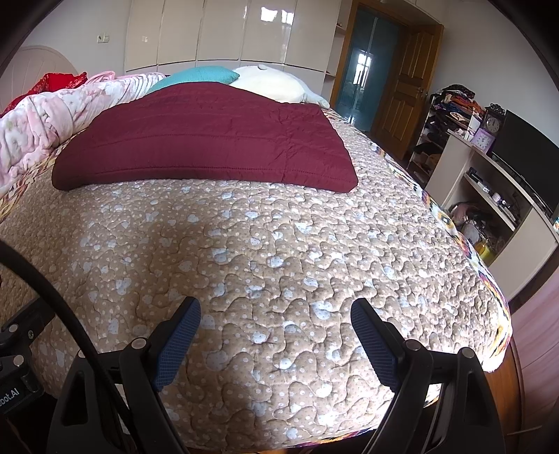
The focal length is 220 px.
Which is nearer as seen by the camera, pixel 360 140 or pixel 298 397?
pixel 298 397

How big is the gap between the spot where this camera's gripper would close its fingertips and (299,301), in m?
0.05

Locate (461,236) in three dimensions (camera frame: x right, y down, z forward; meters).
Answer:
(0.351, -0.008, 0.295)

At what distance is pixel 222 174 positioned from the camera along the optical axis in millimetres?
256

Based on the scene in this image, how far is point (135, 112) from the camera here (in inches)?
10.94

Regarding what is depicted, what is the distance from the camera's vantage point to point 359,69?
215.5cm

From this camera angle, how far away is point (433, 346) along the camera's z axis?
147 mm

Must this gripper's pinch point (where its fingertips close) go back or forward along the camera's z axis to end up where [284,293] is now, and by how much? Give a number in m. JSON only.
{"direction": "forward", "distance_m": 0.045}

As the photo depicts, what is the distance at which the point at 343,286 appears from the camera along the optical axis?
185 millimetres

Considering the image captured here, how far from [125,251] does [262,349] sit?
0.16m

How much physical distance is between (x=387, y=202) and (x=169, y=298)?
32.4 cm

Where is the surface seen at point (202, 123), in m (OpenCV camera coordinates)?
(-0.094, -0.152, 0.236)

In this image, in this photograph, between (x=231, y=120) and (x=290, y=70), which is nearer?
(x=231, y=120)

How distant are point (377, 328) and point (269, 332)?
0.09 metres

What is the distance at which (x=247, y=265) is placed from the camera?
0.617 ft

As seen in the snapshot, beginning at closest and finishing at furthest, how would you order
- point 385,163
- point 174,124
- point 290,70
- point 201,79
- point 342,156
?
1. point 174,124
2. point 342,156
3. point 385,163
4. point 201,79
5. point 290,70

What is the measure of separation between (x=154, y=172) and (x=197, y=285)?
0.18 metres

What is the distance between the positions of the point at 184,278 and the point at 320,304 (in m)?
0.12

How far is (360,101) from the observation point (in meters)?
2.55

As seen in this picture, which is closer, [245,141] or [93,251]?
[93,251]

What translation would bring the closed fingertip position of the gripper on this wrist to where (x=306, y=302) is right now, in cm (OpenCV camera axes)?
(2.4, 1.4, 4.4)

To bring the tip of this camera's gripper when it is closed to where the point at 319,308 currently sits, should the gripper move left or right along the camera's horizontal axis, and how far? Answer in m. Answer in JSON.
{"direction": "right", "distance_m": 0.035}

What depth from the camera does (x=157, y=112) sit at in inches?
10.76

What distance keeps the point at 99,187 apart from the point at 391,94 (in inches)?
129.25

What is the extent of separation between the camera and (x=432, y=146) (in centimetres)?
156.6

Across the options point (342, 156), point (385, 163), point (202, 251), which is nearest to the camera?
point (202, 251)

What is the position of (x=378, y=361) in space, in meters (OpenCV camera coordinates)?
(0.043, 0.050, 0.072)
